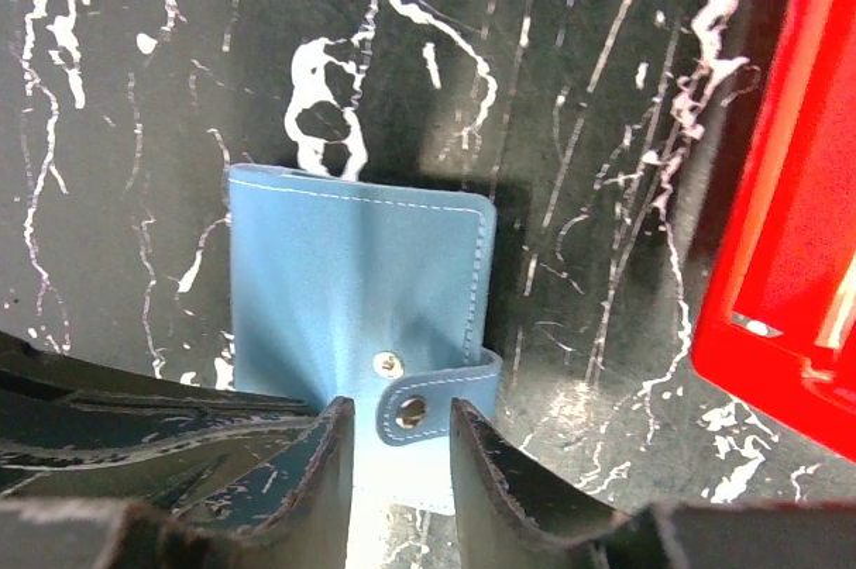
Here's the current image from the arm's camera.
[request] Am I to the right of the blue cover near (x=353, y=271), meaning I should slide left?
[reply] Yes
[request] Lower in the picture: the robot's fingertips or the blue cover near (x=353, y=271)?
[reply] The robot's fingertips
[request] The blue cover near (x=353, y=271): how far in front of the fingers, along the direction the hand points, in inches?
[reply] 1.3 in
